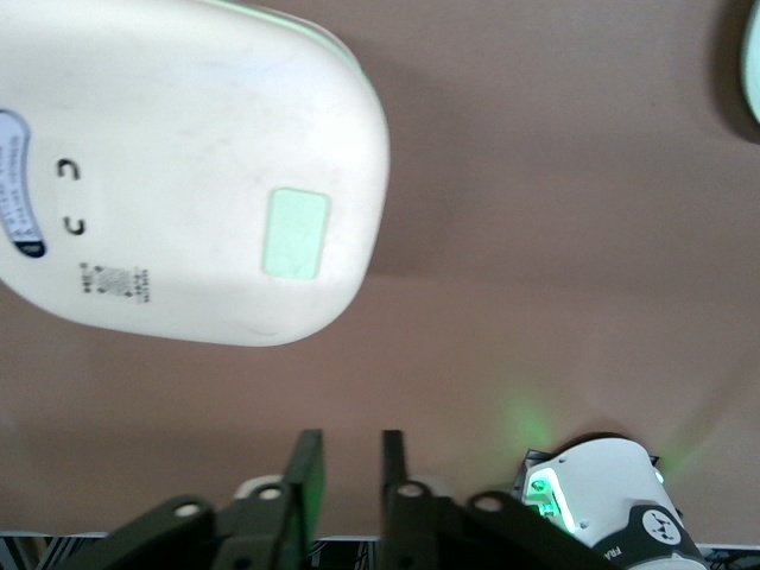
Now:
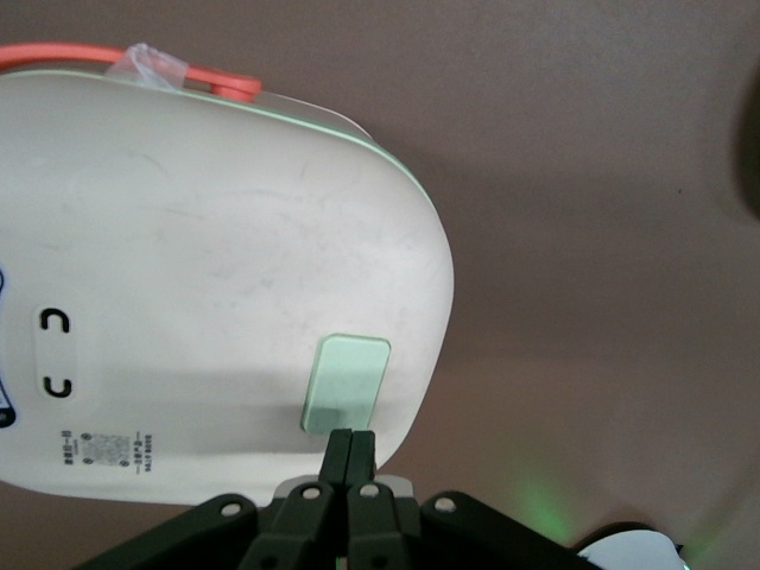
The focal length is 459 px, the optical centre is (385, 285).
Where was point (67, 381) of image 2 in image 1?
[81, 221]
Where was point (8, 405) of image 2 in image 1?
[39, 239]
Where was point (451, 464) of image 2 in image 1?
[437, 368]
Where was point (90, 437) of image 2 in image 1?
[101, 269]
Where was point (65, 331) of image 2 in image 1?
[77, 179]
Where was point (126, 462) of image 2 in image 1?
[130, 293]
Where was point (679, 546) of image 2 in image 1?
[655, 458]
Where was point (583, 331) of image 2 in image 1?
[559, 244]
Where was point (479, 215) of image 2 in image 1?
[455, 127]
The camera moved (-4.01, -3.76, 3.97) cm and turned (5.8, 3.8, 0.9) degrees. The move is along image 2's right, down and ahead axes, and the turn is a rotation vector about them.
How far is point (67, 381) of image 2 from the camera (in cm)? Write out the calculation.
In image 1: (81, 221)
Lens distortion: small
Without the rotation = (81, 221) rotated by (-5.8, -3.8, -0.9) degrees = (37, 271)
Shift in y = 271 - 381 = -110 px
Pixels from centre = 271 - 285 = -14 px
Depth = (focal length · move down - pixels from centre · move ahead) / shift = (459 · (-3.76) - (-14) · 3.97) / (-110) = (-1725.84 - (-55.58)) / (-110) = -1670.26 / (-110) = 15.2 cm
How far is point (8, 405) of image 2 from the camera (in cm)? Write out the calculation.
In image 1: (39, 239)
Lens distortion: small
Without the rotation = (39, 239) rotated by (-5.8, -3.8, -0.9) degrees = (-10, 290)
Shift in y = 290 - 405 = -115 px
Pixels from centre = 290 - 285 = 5 px
Depth = (focal length · move down - pixels from centre · move ahead) / shift = (459 · (-3.76) - 5 · 3.97) / (-115) = (-1725.84 - 19.85) / (-115) = -1745.69 / (-115) = 15.2 cm
